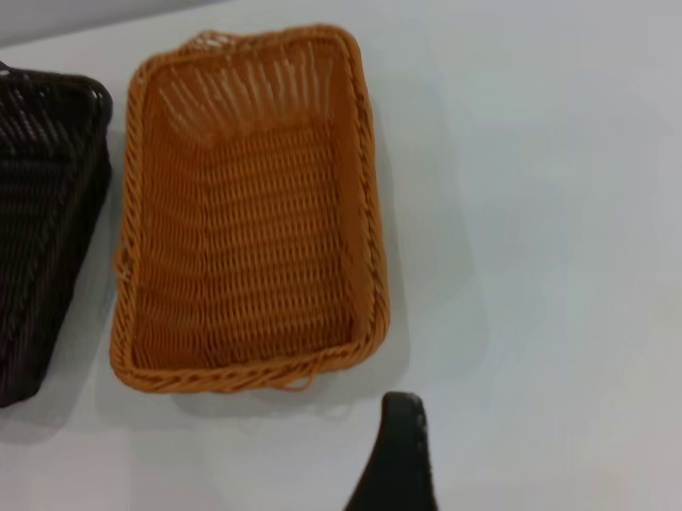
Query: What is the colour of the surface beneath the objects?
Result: The surface is white or very pale grey.
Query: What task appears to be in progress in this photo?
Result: Unclear; possibly basket sorting
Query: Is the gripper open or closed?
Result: It cannot be determined from this photo whether the gripper is open or closed.
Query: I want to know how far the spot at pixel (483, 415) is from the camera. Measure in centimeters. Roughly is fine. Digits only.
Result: 48
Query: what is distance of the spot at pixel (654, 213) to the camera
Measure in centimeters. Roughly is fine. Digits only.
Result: 52
